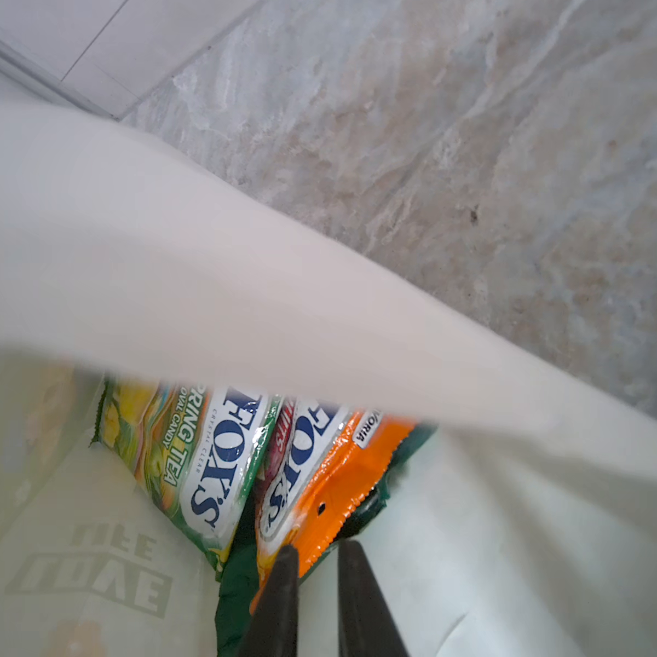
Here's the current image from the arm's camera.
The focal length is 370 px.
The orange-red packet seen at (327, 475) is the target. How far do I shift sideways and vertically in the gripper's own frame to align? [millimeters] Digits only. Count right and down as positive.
5, 37
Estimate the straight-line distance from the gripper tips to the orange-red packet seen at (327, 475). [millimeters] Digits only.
77
